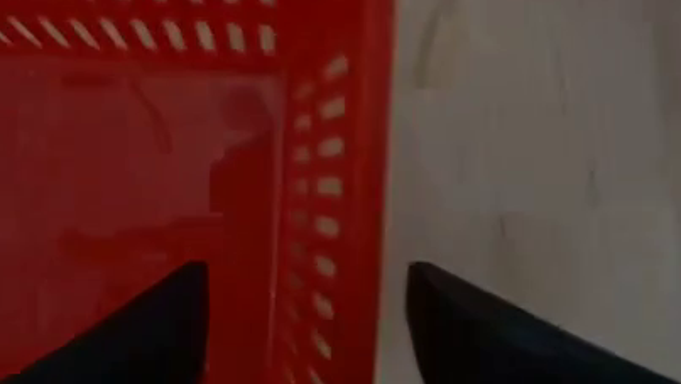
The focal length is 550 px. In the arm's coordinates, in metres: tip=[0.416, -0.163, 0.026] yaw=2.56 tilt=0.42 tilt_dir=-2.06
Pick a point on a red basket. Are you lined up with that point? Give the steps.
Red basket: at (54, 82)
Where the gripper would land: (317, 291)
Error right in the image: about -0.063 m
Error up in the image: about 0.048 m
Image right, in the arm's axes = (cos(yaw), sin(yaw)) = (cos(2.56), sin(2.56)) = (-0.836, 0.549)
Image up, in the arm's axes = (-sin(yaw), cos(yaw)) = (-0.549, -0.836)
Move = error right * image right + error up * image up = -0.063 * (-0.836, 0.549) + 0.048 * (-0.549, -0.836) = (0.026, -0.075) m
Goal = tip + move = (0.416, -0.163) + (0.026, -0.075) = (0.442, -0.238) m
Distance to move = sqrt(0.026^2 + (-0.075)^2) = 0.079 m
Lined up (within 0.02 m)? 0.079 >= 0.02, so no
